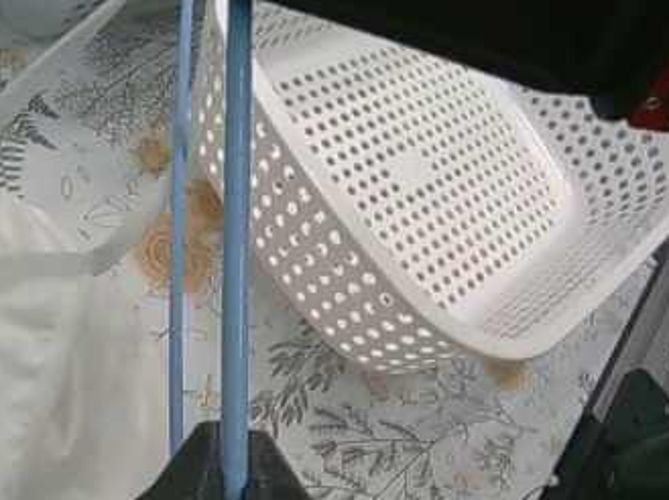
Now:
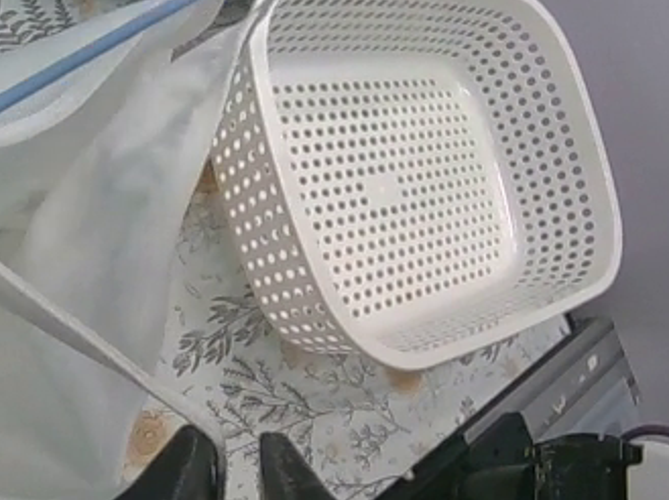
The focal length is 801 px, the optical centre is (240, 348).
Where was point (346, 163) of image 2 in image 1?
[362, 152]
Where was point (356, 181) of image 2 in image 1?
[380, 168]
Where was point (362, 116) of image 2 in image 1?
[361, 97]
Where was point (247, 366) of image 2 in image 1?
[333, 415]
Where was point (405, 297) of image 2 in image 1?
[477, 279]
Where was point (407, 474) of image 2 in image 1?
[551, 479]
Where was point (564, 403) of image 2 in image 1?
out of view
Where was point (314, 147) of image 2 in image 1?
[321, 145]
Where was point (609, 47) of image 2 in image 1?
out of view
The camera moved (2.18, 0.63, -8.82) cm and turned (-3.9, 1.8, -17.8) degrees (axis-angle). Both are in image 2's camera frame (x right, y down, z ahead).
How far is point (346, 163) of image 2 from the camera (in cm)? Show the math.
In image 1: (362, 152)
Lens distortion: small
Without the rotation = (362, 152) rotated by (3.9, -1.8, 17.8) degrees = (402, 139)
Parallax in x = 402 − 346 = 56 px
Pixels from centre = 402 − 240 = 162 px
Depth = (focal length × move right − pixels from centre × move ahead) / parallax = (801 × 2.18 − 162 × (-8.82)) / 56 = (1746.18 − (-1428.84)) / 56 = 3175.02 / 56 = 56.7 cm
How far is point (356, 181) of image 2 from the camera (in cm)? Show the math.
In image 1: (380, 168)
Lens distortion: small
Without the rotation = (380, 168) rotated by (3.9, -1.8, 17.8) degrees = (414, 160)
Parallax in x = 414 − 356 = 58 px
Pixels from centre = 414 − 240 = 174 px
Depth = (focal length × move right − pixels from centre × move ahead) / parallax = (801 × 2.18 − 174 × (-8.82)) / 58 = (1746.18 − (-1534.68)) / 58 = 3280.86 / 58 = 56.6 cm
